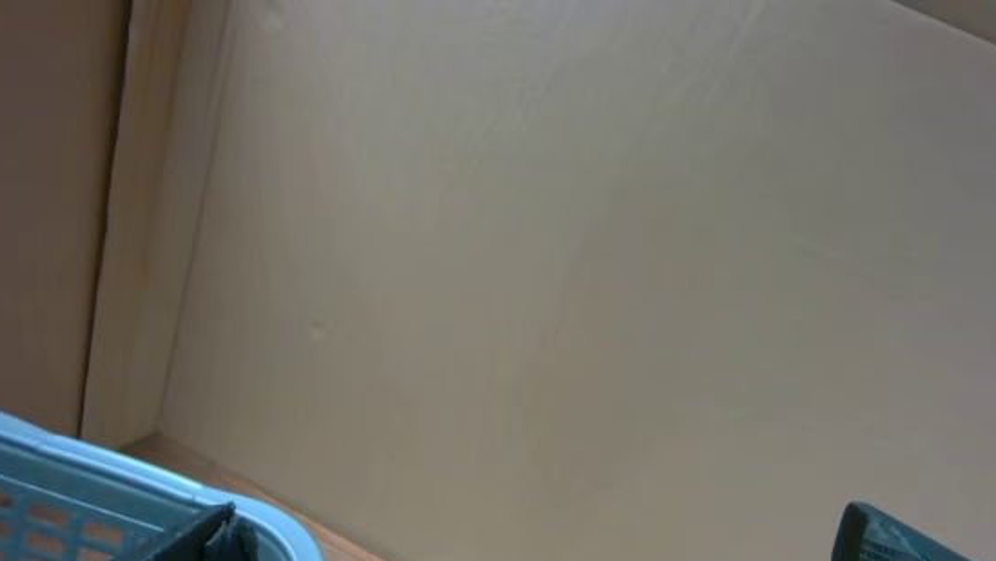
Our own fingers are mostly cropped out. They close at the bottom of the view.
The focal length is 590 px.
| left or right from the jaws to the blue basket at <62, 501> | Left |
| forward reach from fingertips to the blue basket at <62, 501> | 21 centimeters |
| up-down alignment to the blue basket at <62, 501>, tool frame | Down by 19 centimeters |
